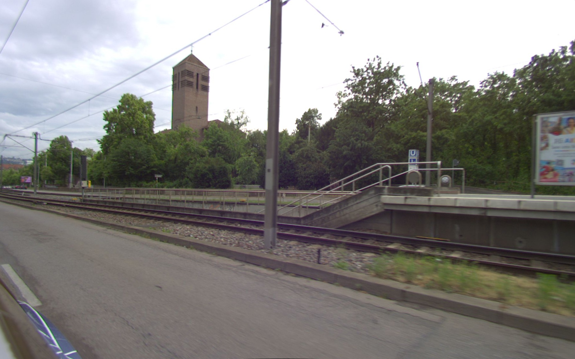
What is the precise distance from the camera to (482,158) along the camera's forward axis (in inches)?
1366

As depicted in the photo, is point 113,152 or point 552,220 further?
point 113,152

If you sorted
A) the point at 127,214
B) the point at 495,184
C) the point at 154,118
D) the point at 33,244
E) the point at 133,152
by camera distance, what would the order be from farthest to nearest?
the point at 154,118 → the point at 133,152 → the point at 495,184 → the point at 127,214 → the point at 33,244

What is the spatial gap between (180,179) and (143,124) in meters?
12.6

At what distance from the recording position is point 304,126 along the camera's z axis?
2320 inches

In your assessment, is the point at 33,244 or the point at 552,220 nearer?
the point at 552,220

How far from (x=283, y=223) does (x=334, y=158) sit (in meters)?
21.0

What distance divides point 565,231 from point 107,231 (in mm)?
12314

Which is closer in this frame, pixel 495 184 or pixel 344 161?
pixel 344 161

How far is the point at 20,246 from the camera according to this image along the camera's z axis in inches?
298

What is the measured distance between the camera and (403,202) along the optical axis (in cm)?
798

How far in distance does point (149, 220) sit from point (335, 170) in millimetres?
22472

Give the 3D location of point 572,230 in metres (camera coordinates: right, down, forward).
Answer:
(6.17, 1.08, 6.37)

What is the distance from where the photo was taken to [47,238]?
859cm

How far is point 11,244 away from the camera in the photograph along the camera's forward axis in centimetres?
777

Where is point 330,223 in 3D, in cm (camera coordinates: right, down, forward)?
(153, 142, 965)

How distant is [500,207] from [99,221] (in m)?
12.9

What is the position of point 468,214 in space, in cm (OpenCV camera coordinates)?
(441, 84, 710)

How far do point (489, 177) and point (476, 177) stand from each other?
1.43 metres

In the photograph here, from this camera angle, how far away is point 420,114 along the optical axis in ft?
101

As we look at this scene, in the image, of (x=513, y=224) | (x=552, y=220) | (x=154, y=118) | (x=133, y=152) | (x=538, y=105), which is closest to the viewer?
(x=552, y=220)

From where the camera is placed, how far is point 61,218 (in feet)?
44.2

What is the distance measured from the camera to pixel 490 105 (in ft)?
118
